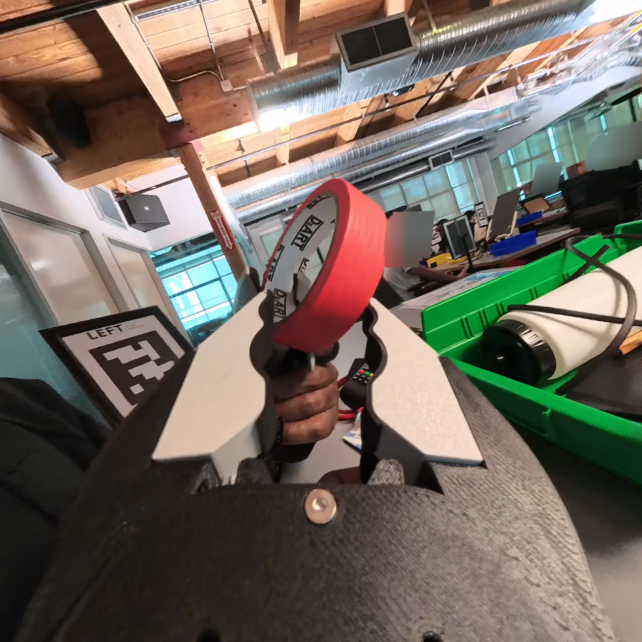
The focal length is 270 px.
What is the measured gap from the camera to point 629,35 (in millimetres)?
3981

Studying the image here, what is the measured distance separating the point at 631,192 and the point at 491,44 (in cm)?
198.3

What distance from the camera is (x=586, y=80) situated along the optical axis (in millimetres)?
4619

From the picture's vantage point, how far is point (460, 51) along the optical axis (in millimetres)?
2599

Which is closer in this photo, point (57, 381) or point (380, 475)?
point (380, 475)

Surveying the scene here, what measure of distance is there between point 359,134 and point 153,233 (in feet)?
12.47

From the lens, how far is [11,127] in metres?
2.19

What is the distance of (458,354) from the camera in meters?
0.30

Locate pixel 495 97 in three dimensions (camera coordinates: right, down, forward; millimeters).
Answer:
(3050, -3923, 4721)

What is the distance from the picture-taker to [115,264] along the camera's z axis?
10.017 feet

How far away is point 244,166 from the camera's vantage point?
4513 millimetres

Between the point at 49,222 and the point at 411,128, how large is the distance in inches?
197.68

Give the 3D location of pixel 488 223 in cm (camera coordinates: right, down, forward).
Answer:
(203.4, -118.9, 327.3)

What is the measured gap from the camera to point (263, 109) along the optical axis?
7.917 feet

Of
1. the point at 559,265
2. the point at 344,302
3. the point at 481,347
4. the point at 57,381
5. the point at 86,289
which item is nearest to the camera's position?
the point at 344,302

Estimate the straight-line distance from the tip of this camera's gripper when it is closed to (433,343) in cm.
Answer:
20.0

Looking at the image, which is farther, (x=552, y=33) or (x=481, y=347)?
(x=552, y=33)

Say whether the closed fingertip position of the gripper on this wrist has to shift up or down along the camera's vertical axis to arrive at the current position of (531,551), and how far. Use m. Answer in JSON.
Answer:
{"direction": "down", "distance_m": 0.057}

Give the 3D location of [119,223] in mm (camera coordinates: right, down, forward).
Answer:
(-2604, -1260, 3482)

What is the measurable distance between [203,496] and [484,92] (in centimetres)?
695.6

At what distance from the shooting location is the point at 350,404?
344 millimetres

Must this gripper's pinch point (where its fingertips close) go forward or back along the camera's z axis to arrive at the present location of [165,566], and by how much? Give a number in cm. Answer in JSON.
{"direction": "back", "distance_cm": 11.0}

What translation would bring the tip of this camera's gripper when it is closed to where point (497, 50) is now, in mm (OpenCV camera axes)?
(1837, -2792, 2643)

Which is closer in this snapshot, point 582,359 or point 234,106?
point 582,359

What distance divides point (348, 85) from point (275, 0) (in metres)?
0.79

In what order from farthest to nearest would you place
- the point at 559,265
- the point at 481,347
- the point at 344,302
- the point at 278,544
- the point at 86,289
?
the point at 86,289
the point at 559,265
the point at 481,347
the point at 344,302
the point at 278,544

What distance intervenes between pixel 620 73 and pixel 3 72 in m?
8.12
